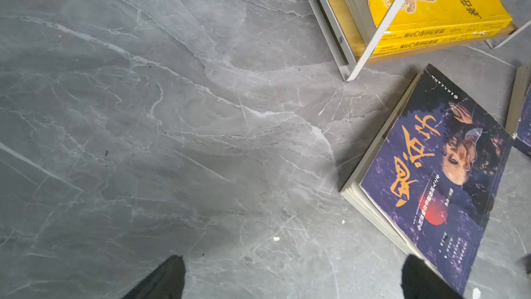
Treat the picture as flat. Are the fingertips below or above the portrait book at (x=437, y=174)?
below
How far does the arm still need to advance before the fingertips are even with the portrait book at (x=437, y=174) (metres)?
0.140 metres
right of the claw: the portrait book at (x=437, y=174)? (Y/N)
Y
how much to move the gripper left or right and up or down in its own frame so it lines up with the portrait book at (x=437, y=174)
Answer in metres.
right 0.160 metres, down 0.052 metres
